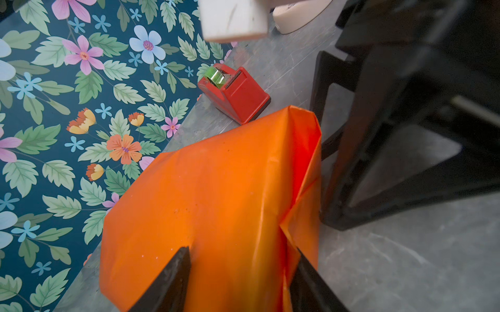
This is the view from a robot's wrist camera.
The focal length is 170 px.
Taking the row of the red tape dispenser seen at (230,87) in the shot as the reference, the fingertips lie below it.
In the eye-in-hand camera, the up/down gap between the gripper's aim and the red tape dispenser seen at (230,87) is 0.060 metres up.
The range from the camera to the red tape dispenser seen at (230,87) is 0.246 metres.
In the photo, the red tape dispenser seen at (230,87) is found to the left of the gripper.
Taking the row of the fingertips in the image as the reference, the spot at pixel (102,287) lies below it.
